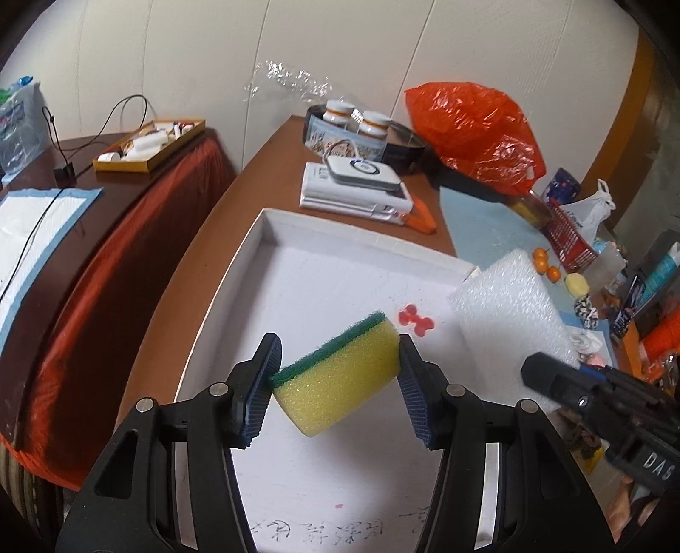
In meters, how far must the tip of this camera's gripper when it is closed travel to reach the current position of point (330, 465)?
0.10

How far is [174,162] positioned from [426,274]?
584 millimetres

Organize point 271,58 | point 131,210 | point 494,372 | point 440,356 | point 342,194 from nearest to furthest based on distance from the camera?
point 494,372
point 440,356
point 342,194
point 131,210
point 271,58

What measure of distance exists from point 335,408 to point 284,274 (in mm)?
175

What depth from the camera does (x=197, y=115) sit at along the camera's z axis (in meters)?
0.59

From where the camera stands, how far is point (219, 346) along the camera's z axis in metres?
0.18

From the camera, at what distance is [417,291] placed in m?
0.28

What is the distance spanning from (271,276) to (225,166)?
652 millimetres

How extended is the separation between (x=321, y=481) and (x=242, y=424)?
123 mm

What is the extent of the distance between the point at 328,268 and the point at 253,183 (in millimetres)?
176

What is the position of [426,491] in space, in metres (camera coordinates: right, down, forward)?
(0.069, 0.165, 0.143)

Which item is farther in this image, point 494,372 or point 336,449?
point 336,449

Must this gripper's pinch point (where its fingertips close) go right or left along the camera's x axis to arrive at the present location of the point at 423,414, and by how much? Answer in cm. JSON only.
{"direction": "right", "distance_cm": 2.7}

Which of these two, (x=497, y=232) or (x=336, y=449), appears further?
(x=497, y=232)

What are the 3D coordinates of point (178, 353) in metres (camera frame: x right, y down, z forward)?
(-0.124, 0.059, 0.171)

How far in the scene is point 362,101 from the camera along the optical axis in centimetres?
57.4

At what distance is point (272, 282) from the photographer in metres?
0.24

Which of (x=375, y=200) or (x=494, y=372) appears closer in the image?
(x=494, y=372)

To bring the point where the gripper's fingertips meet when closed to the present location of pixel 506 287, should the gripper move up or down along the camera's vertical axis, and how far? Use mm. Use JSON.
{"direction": "up", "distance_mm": 30}

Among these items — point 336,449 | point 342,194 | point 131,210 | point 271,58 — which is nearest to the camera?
point 336,449

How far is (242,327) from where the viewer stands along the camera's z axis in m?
0.20

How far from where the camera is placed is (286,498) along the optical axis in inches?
4.93

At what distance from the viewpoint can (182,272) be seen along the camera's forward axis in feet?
0.71

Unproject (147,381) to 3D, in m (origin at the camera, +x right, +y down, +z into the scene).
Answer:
(-0.142, 0.078, 0.148)

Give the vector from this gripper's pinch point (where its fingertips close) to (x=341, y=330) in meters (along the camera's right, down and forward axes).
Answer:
(0.004, 0.011, 0.094)

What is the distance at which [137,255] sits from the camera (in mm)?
366

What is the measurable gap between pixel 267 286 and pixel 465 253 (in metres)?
0.29
